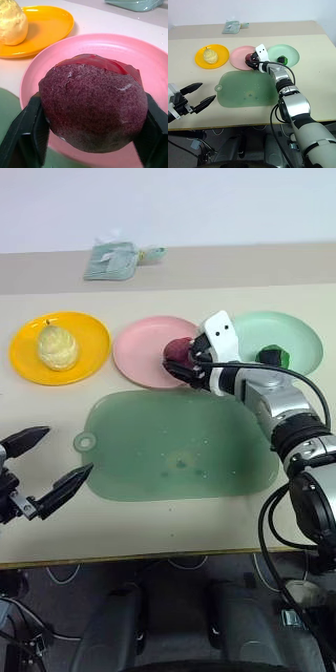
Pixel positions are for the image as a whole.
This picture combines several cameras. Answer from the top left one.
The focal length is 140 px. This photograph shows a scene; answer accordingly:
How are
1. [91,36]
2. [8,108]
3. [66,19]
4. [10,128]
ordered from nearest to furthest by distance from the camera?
1. [10,128]
2. [8,108]
3. [91,36]
4. [66,19]

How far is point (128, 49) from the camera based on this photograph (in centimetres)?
21.8

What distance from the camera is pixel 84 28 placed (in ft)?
0.966

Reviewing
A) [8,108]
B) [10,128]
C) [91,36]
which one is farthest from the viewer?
[91,36]

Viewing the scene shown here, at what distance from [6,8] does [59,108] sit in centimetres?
22.1

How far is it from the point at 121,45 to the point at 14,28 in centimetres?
17.7

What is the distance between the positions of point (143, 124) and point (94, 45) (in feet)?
0.603

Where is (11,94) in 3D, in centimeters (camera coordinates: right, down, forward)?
(-9.3, 1.3, 17.1)

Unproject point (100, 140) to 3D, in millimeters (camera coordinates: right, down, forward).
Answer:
(7, 25, 62)

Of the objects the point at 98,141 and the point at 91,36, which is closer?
the point at 98,141

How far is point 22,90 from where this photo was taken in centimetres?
15.3

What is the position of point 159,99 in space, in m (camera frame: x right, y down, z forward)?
(0.085, 0.017, 0.163)

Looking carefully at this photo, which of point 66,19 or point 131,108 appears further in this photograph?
point 66,19

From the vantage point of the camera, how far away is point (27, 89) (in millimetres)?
162

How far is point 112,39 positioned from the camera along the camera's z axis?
9.00 inches

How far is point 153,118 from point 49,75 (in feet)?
0.172

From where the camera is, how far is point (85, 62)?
0.067m

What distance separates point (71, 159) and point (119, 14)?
344 mm

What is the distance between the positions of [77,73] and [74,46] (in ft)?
0.573

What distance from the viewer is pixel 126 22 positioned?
0.315 m

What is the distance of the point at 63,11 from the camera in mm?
305

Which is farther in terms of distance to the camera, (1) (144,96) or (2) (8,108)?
(2) (8,108)

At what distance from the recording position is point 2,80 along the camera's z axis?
0.190m
